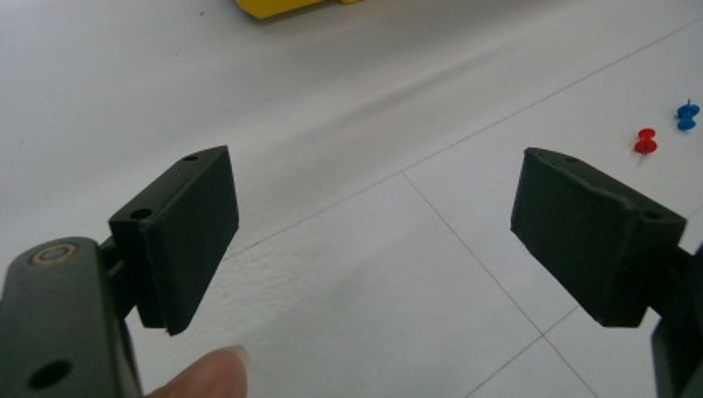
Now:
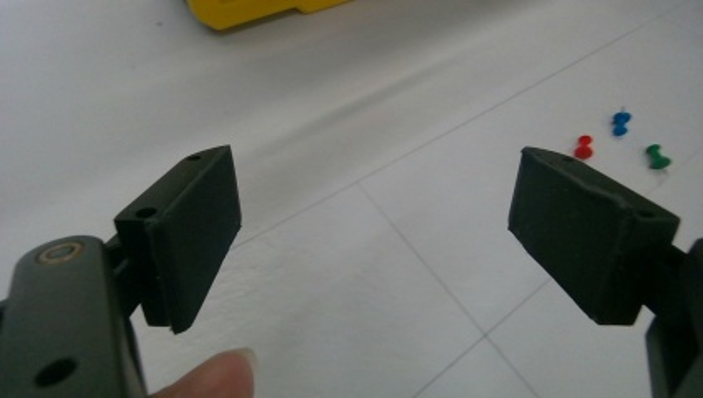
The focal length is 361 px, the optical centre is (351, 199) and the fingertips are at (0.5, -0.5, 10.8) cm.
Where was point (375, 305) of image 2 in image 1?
[423, 298]
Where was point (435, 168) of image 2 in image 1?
[483, 159]
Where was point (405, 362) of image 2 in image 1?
[456, 359]
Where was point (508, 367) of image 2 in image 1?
[567, 368]
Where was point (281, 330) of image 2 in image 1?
[324, 320]
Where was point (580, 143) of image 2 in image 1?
[642, 137]
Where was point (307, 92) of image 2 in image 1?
[348, 81]
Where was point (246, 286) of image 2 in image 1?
[288, 272]
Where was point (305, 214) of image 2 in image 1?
[349, 202]
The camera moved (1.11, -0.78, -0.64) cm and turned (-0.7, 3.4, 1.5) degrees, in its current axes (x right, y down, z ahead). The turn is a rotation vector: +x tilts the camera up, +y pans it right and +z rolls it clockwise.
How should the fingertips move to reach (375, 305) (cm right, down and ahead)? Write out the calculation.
In image 1: (423, 298)
Lens distortion: small
Without the rotation = (423, 298) rotated by (0.7, -3.4, -1.5) degrees = (403, 291)
Disparity in x = 403 - 375 = 28 px
Pixels from centre = 403 - 351 = 52 px
Depth = (focal length · move right - pixels from centre · move ahead) / disparity = (361 · 1.11 - 52 · (-0.64)) / 28 = (400.71 - (-33.28)) / 28 = 433.99 / 28 = 15.5 cm
Right of the camera = (x - centre x) · depth / focal length = (375 - 351) · 15.5 / 361 = 1.0 cm
Down from the camera = (y - centre y) · depth / focal length = (305 - 199) · 15.5 / 361 = 4.6 cm
From the fingertips = (right, down, depth) - fingertips = (1.0, 4.6, 15.5) - (0.5, -0.5, 10.8) = (0.5, 5.1, 4.7) cm
Is that point where the fingertips would close? no
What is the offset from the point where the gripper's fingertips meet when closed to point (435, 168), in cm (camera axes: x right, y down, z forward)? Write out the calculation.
In image 1: (483, 159)
Lens distortion: small
Without the rotation = (483, 159) rotated by (0.7, -3.4, -1.5) degrees = (458, 152)
Disparity in x = 458 - 435 = 23 px
Pixels from centre = 458 - 351 = 107 px
Depth = (focal length · move right - pixels from centre · move ahead) / disparity = (361 · 1.11 - 107 · (-0.64)) / 23 = (400.71 - (-68.48)) / 23 = 469.19 / 23 = 20.4 cm
Right of the camera = (x - centre x) · depth / focal length = (435 - 351) · 20.4 / 361 = 4.7 cm
Down from the camera = (y - centre y) · depth / focal length = (168 - 199) · 20.4 / 361 = -1.8 cm
From the fingertips = (right, down, depth) - fingertips = (4.7, -1.8, 20.4) - (0.5, -0.5, 10.8) = (4.2, -1.3, 9.6) cm
Is that point where the fingertips would close? no
